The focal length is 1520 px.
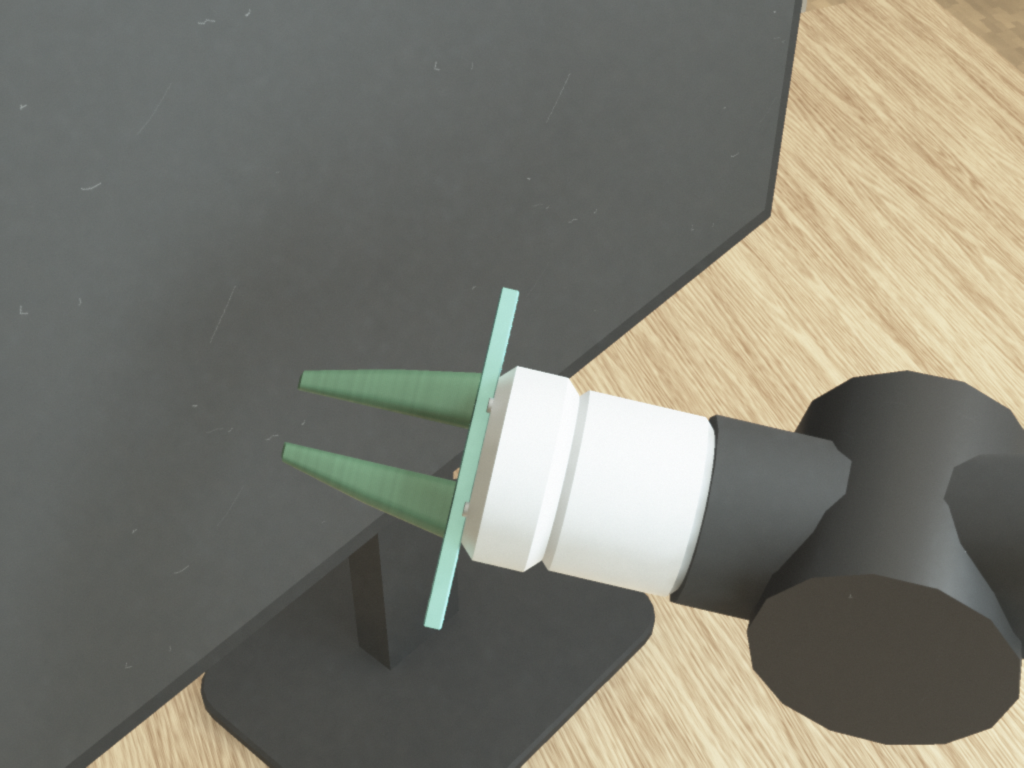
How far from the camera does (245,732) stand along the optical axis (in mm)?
810

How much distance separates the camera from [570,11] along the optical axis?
0.655 m

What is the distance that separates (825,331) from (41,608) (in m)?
0.633

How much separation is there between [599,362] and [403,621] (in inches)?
10.98

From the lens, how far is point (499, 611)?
2.847 ft

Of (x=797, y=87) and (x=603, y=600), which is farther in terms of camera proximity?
(x=797, y=87)

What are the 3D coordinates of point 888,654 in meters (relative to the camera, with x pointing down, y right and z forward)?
(0.084, 0.117, 0.473)

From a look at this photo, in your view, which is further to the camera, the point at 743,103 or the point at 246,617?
the point at 743,103

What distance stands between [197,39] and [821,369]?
0.621 m

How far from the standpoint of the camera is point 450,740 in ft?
2.646

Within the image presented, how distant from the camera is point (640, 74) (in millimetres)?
724

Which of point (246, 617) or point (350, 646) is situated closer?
point (246, 617)

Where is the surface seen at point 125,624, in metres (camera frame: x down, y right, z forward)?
(0.098, -0.157, 0.618)

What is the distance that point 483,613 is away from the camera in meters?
0.867

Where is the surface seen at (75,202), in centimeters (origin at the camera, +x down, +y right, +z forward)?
(-5.9, -14.1, 49.3)

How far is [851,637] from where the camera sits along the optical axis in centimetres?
47.2

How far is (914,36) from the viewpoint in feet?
4.368

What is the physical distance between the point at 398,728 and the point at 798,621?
1.263ft

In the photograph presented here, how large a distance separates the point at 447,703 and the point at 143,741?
0.164 meters

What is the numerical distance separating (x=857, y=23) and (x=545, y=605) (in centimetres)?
71.2

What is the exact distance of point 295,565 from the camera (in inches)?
27.37

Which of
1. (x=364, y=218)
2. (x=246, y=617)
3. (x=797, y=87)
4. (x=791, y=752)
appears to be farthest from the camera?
(x=797, y=87)

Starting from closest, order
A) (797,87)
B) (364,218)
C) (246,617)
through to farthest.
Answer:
(364,218), (246,617), (797,87)
